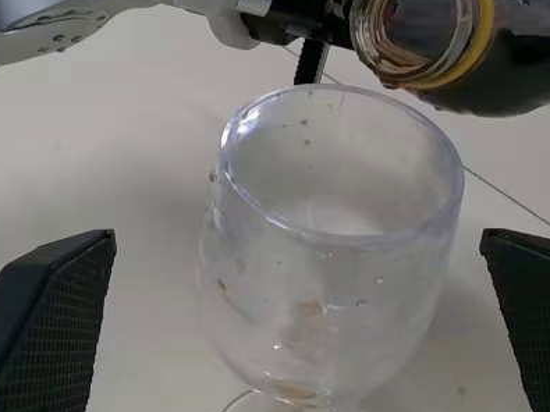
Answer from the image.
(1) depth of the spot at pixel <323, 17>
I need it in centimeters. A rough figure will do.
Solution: 19 cm
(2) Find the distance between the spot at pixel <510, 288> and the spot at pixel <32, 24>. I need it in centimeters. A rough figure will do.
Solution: 23 cm
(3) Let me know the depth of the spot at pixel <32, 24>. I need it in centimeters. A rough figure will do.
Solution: 24 cm
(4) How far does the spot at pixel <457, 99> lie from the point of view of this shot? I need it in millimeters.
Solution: 146 mm
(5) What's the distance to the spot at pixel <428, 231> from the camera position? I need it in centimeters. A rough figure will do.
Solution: 13 cm
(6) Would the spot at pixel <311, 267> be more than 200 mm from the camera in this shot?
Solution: No
